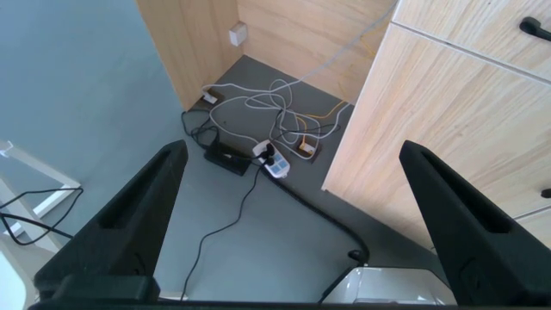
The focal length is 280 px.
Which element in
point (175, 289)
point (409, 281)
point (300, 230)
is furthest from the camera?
point (300, 230)

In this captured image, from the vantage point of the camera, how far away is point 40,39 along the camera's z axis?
5.205 feet

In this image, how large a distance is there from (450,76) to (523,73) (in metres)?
0.106

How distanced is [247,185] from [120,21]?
4.225ft

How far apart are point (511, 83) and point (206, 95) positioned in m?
1.195

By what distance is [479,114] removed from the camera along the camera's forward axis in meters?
0.569

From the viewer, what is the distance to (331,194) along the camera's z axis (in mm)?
1224

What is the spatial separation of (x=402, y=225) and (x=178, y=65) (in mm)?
1105

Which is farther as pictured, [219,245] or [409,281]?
[219,245]

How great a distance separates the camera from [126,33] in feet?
5.349

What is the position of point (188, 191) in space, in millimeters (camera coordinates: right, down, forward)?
(-358, 131, 1209)

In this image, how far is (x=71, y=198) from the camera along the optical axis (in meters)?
1.165

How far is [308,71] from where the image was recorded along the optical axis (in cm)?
139.0

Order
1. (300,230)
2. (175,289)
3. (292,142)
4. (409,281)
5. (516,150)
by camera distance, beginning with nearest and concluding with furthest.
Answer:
(516,150) → (409,281) → (175,289) → (300,230) → (292,142)

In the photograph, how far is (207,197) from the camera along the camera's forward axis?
1.201m

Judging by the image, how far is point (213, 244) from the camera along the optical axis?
1.113m

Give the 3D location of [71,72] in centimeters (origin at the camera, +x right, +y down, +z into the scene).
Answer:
(-105.0, -45.9, 148.0)

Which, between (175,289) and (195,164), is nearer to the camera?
(175,289)

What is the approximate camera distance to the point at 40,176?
3.944ft

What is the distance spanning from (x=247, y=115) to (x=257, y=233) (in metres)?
0.564

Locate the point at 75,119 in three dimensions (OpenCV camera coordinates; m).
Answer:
(-0.939, -0.197, 1.348)

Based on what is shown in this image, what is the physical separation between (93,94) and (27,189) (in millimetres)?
524

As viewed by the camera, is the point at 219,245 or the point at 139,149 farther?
the point at 139,149
